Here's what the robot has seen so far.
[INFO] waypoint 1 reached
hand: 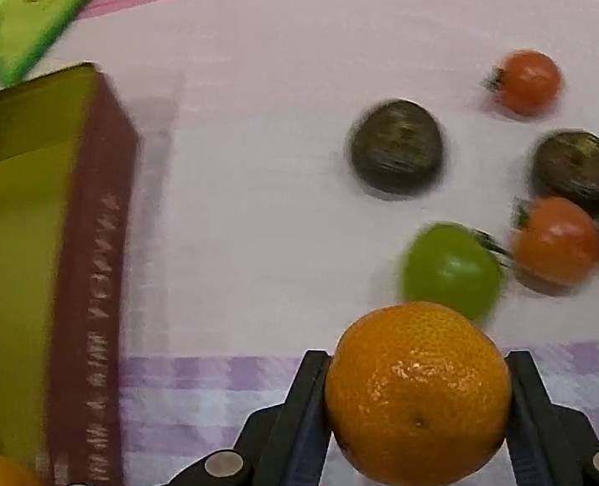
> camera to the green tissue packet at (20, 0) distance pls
~29.4 cm
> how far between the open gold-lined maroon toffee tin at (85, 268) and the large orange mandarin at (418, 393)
~14.6 cm
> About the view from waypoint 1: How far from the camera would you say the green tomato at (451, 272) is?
~16.3 cm
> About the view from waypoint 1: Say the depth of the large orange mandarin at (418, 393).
~9.0 cm
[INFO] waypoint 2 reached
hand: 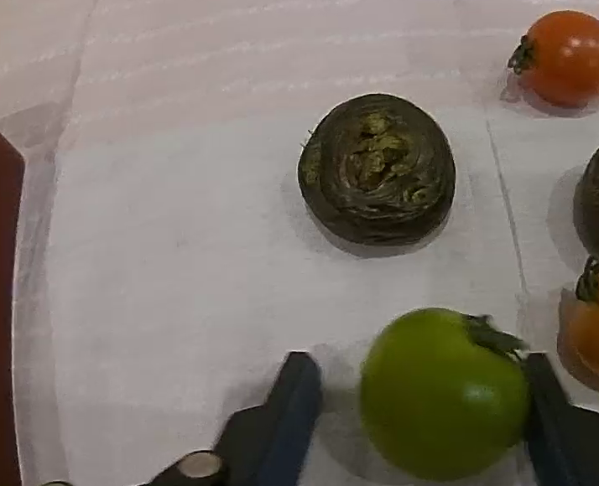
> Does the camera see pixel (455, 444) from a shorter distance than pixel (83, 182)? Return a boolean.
true
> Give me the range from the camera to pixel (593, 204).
~11.9 cm
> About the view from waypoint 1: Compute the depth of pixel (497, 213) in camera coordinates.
~20.3 cm
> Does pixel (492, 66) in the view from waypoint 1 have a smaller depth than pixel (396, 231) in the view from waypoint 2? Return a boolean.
false
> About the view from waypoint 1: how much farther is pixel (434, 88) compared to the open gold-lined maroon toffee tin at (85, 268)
~5.1 cm
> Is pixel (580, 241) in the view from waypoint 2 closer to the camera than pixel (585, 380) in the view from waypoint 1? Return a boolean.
true
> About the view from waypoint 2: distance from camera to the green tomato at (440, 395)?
~9.3 cm
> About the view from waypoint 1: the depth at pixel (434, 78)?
~24.5 cm
